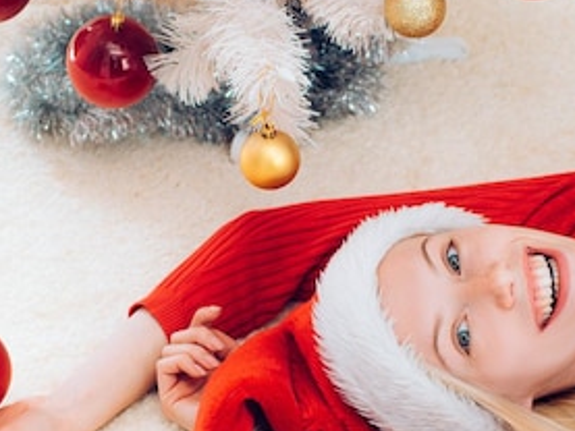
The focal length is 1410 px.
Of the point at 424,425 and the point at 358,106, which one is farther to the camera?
the point at 358,106

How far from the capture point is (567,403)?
1.40 meters

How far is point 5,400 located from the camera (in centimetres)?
142

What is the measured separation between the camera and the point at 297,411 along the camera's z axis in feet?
4.38

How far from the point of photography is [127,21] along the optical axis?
156 centimetres

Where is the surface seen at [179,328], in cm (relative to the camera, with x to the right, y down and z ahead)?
(-11, 12, 143)

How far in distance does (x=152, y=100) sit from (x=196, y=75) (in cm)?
16

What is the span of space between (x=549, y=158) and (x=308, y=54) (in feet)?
1.15

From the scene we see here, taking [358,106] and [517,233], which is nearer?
[517,233]

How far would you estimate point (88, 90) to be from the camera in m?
1.55

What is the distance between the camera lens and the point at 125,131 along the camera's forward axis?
167 cm

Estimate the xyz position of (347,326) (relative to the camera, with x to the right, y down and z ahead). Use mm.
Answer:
(54, 101, 1285)

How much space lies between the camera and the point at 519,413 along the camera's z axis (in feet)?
4.33

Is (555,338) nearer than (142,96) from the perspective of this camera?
Yes

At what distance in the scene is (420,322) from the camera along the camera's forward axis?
129 cm

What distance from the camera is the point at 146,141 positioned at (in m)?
1.71

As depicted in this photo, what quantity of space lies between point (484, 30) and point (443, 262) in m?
0.64

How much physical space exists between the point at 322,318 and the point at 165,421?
0.72 ft

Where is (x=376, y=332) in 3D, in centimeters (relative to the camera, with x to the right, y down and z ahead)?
(8, 11, 127)

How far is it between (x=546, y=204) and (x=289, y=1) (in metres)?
0.36

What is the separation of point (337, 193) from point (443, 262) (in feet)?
1.19
